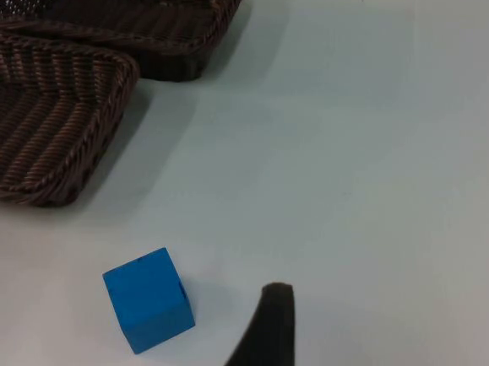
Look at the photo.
[request] More than 2 cm wide: is that true of the blue cube? Reply YES or NO.
[reply] YES
[request] What's the depth of the blue cube in this frame?
[reply] Its depth is about 37.3 cm.
